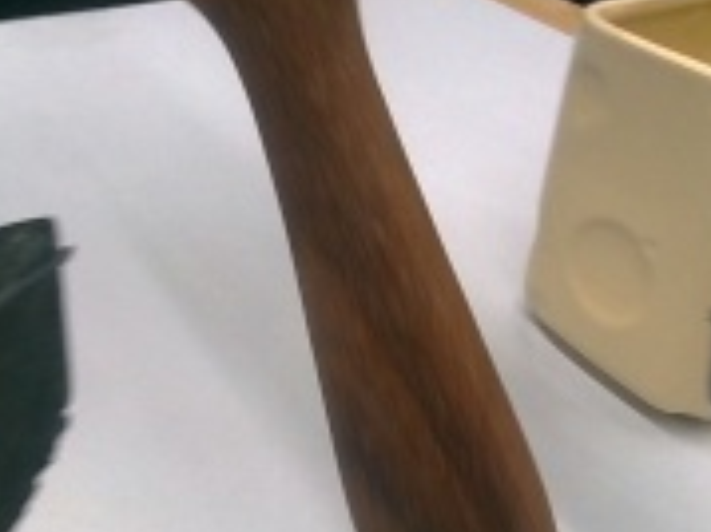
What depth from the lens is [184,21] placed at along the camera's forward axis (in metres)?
0.510

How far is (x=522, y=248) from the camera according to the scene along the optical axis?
0.343 m

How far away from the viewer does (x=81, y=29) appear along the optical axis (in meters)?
0.487

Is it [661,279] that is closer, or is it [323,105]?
[323,105]

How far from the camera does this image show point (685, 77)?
218mm

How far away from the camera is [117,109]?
1.354 ft

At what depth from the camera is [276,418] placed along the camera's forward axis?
258 mm

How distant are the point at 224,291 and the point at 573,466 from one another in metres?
0.129

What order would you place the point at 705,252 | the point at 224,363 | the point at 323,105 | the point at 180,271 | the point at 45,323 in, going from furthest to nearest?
the point at 180,271
the point at 224,363
the point at 705,252
the point at 323,105
the point at 45,323

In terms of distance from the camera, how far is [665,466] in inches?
10.04

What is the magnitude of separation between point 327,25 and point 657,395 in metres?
0.188

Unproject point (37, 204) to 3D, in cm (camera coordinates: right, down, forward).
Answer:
(-12.7, -2.5, 33.9)

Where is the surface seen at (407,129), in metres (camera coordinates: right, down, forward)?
(0.025, -0.067, 0.419)

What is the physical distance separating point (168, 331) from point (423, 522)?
0.560 ft

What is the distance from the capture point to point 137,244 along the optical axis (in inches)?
12.75

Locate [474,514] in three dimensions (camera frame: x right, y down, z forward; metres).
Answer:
(0.017, 0.036, 0.130)

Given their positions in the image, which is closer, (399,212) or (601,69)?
(399,212)

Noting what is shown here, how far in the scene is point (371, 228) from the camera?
0.390ft

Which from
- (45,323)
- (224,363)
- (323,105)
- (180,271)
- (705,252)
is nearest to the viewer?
(45,323)

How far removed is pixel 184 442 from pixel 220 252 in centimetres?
9.4

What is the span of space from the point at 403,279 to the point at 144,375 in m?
0.167

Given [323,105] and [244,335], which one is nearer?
[323,105]

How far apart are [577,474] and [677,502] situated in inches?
1.06
